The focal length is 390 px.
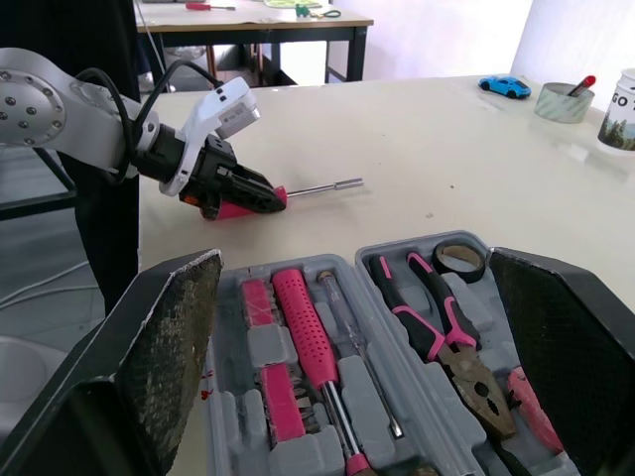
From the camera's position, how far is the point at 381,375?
24.2 cm

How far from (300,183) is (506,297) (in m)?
0.367

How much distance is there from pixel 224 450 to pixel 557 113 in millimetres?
709

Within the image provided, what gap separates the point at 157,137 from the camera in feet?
1.063

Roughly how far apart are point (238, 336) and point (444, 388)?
0.140 m

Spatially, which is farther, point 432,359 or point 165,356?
point 432,359

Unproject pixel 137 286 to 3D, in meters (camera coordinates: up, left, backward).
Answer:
(-0.009, 0.033, -0.070)

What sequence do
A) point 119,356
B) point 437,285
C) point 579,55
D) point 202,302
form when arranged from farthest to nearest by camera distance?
point 579,55 → point 437,285 → point 202,302 → point 119,356

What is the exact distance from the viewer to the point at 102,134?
1.000 ft

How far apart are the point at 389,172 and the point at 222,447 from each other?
0.366 metres

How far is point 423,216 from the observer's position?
0.405m

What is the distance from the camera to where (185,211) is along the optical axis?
15.63 inches

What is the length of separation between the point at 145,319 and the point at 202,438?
198 millimetres

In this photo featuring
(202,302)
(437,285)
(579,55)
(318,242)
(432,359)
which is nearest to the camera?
(202,302)

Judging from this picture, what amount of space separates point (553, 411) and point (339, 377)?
7.11 inches

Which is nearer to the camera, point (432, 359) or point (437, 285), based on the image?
point (432, 359)

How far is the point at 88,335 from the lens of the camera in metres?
0.060

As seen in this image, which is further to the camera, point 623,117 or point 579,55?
point 579,55

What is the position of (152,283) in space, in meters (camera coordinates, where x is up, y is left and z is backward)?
(-0.008, 0.030, -0.070)

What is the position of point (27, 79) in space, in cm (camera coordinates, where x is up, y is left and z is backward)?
(10.9, 19.9, -26.0)

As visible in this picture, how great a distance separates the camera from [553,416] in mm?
74

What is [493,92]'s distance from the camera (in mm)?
760

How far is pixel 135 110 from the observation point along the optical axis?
0.324 metres
